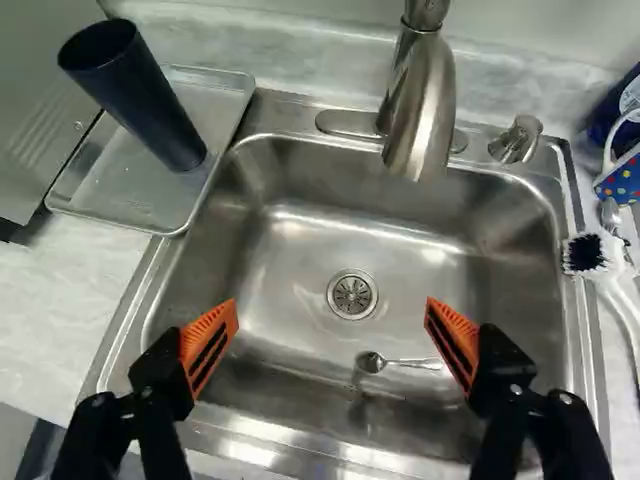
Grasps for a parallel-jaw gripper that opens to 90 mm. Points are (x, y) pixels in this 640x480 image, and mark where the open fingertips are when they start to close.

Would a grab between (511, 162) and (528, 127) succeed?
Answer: Yes

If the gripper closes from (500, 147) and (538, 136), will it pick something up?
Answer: Yes

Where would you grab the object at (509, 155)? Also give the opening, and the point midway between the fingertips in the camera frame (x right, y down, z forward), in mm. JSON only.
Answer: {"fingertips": [[495, 127], [535, 166]], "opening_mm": 87, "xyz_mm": [292, -163, 370]}

